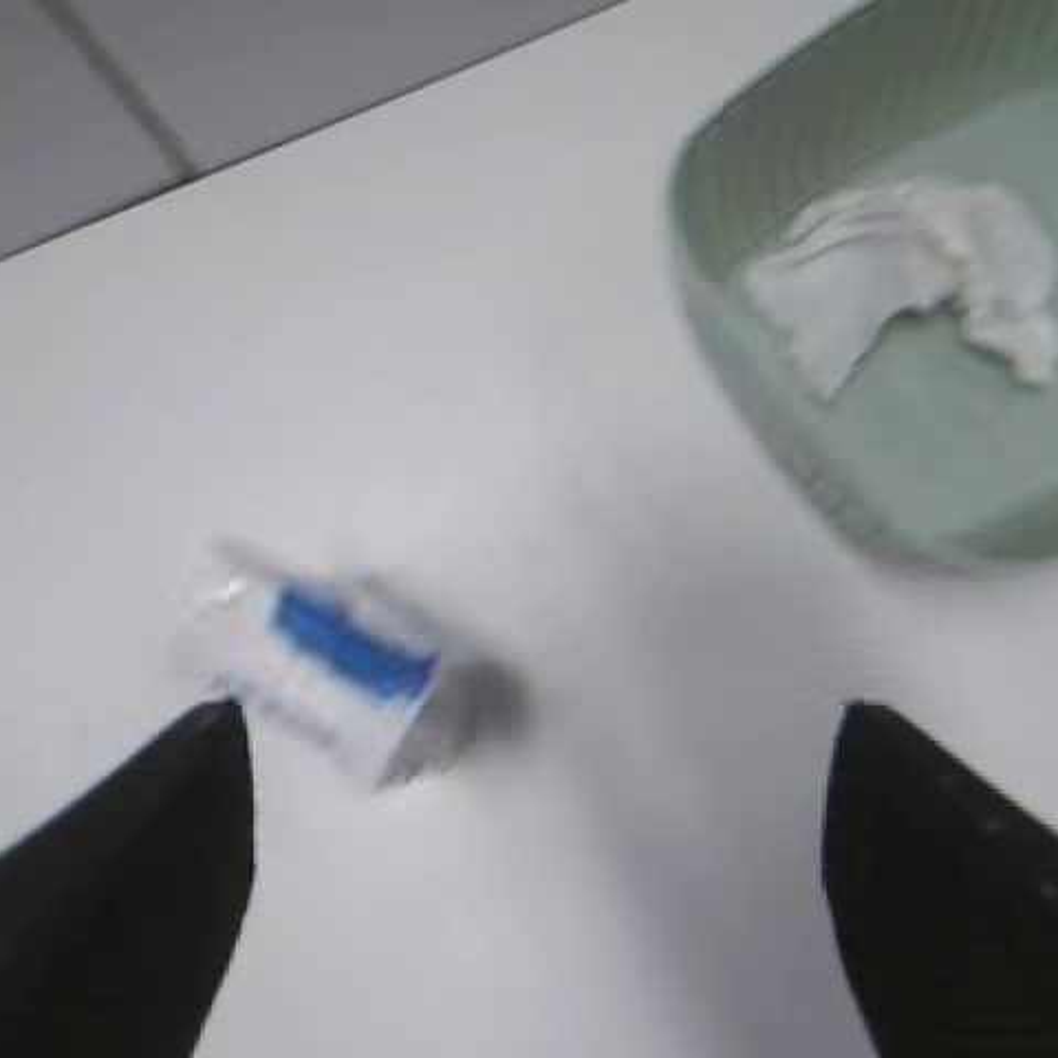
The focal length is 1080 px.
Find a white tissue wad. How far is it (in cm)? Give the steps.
Location: (871, 254)
Endpoints: (751, 300), (1057, 275)
Span in the image = sqrt((1057 - 751)**2 + (300 - 275)**2) = 307 px
True span ~ 10.5 cm
Depth = focal length * true span / span in the image = 1080 * 10.5 / 307 = 36.9 cm
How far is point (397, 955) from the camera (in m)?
0.34
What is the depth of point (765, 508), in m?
0.37
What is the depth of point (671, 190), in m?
0.31
